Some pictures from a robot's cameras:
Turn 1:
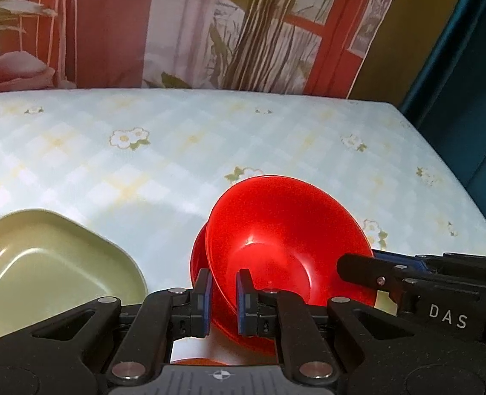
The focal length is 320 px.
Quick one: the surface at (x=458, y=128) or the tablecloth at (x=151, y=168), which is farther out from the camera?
the surface at (x=458, y=128)

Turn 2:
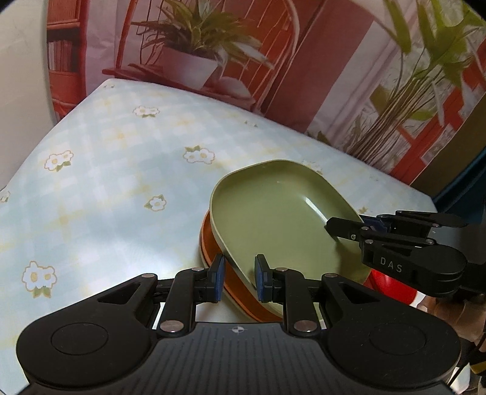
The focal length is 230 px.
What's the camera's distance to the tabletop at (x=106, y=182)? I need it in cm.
23.4 cm

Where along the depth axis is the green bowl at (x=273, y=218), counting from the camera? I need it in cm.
19.1 cm

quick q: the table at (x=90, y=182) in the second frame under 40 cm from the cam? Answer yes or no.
yes

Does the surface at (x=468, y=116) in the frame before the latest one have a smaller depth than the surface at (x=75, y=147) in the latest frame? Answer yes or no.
no

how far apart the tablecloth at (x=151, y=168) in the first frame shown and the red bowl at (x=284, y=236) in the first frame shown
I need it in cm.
15.0 cm

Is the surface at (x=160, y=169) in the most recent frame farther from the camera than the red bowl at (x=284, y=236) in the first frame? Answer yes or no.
yes

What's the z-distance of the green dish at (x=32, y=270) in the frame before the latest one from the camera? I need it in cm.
19.1 cm

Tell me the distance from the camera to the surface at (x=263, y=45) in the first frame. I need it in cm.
46.5 cm

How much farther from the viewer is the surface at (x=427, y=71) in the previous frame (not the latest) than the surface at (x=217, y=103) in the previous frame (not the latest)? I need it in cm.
20.8 cm

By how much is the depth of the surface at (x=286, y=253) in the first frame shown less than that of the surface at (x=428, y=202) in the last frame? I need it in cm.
29.8 cm

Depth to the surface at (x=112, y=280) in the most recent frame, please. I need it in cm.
17.6 cm

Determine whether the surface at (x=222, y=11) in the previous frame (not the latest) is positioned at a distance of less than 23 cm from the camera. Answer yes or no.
no

